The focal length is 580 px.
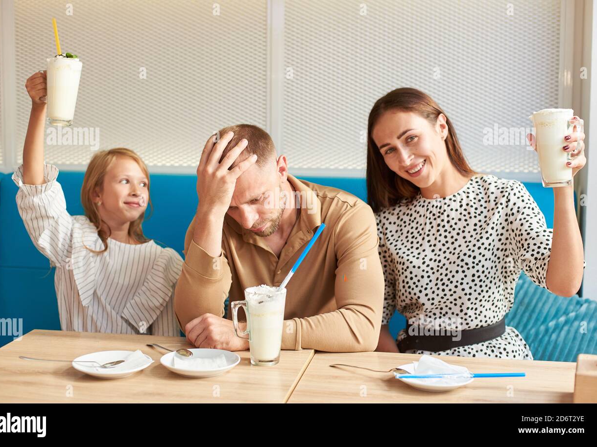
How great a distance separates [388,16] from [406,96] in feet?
2.40

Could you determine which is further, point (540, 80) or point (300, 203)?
point (540, 80)

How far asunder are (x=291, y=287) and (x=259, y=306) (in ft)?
1.42

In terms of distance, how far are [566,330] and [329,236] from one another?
2.97ft

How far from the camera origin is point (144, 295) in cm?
180

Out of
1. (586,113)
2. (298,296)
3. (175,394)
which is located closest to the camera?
(175,394)

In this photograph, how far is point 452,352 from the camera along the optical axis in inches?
65.4

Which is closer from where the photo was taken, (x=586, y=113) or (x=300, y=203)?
(x=300, y=203)

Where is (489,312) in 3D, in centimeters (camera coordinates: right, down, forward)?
(55, 26, 169)

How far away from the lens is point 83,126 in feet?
8.29

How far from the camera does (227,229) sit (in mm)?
1604

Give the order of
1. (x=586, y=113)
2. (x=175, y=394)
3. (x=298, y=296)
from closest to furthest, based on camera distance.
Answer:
1. (x=175, y=394)
2. (x=298, y=296)
3. (x=586, y=113)

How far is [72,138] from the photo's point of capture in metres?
2.56

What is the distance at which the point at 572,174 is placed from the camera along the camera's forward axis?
123 centimetres

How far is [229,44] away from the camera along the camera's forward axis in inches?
94.6

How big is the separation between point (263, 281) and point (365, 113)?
1.02m

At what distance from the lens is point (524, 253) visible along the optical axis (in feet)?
5.18

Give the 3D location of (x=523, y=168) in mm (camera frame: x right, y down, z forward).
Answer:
(879, -213, 2294)

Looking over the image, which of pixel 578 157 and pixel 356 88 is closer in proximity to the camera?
pixel 578 157

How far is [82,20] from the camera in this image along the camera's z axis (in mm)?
2495

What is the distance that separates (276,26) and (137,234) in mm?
1017

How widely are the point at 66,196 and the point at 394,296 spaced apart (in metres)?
1.35

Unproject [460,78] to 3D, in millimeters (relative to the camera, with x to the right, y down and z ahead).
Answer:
(627, -565, 2277)
